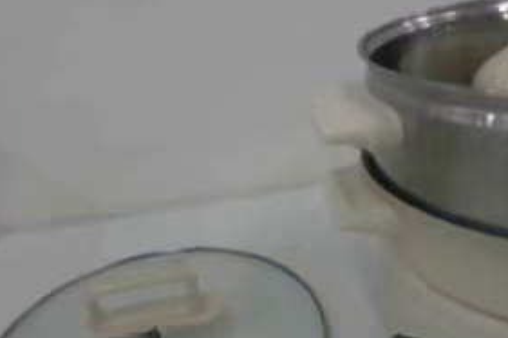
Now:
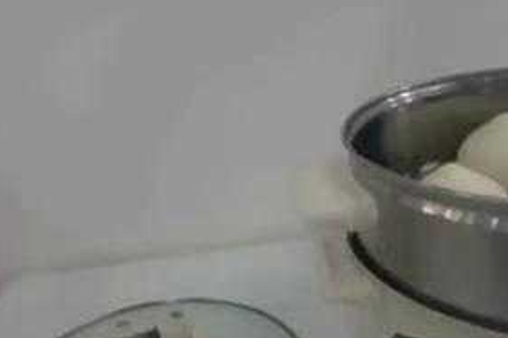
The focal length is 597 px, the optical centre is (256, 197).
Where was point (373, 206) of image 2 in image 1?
[396, 121]
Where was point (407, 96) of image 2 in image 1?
[425, 21]
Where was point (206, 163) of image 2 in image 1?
[202, 109]
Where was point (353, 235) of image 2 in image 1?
[370, 161]
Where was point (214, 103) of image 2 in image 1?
[209, 45]
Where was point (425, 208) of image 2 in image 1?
[454, 116]
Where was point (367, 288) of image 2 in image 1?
[387, 214]
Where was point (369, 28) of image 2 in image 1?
out of view
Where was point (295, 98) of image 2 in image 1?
[295, 39]
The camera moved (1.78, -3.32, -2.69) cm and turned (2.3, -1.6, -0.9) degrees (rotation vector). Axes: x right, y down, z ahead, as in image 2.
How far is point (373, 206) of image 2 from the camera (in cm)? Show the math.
In image 1: (396, 121)
Lens distortion: small
With the camera's turn undone = (396, 121) rotated by (-2.3, 1.6, 0.9) degrees = (414, 147)
Parallax in y = 147 - 206 = -59 px
Pixels from centre = 147 - 197 = -50 px
Depth = (focal length · move down - pixels from centre · move ahead) / parallax = (597 · (-3.32) - (-50) · (-2.69)) / (-59) = (-1982.04 - 134.5) / (-59) = -2116.54 / (-59) = 35.9 cm
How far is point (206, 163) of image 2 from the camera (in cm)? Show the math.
In image 1: (202, 109)
Lens distortion: small
With the camera's turn undone = (202, 109) rotated by (-2.3, 1.6, 0.9) degrees = (220, 133)
Parallax in y = 133 - 163 = -30 px
Pixels from centre = 133 - 197 = -64 px
Depth = (focal length · move down - pixels from centre · move ahead) / parallax = (597 · (-3.32) - (-64) · (-2.69)) / (-30) = (-1982.04 - 172.16) / (-30) = -2154.2 / (-30) = 71.8 cm
